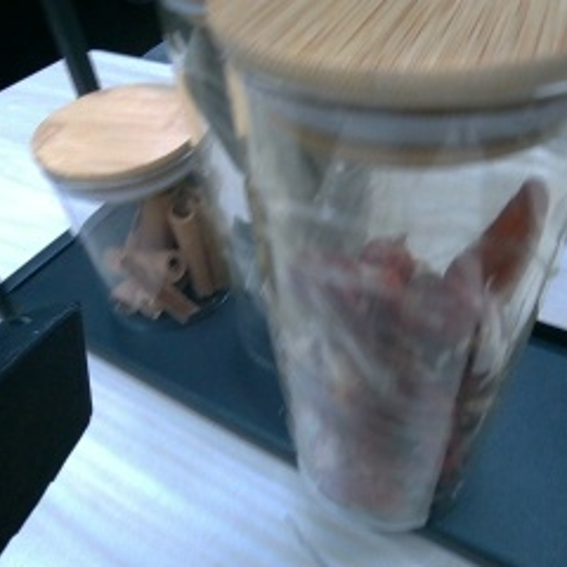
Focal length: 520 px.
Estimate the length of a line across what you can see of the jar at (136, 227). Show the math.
Physical span ≈ 10.4 cm
Edge pixels: (95, 92), (167, 325)
Span in pixels = √((167 - 95)² + (325 - 92)²) = 244 px
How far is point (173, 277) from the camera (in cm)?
22.1
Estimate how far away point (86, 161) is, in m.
0.178
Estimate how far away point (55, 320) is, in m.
0.075
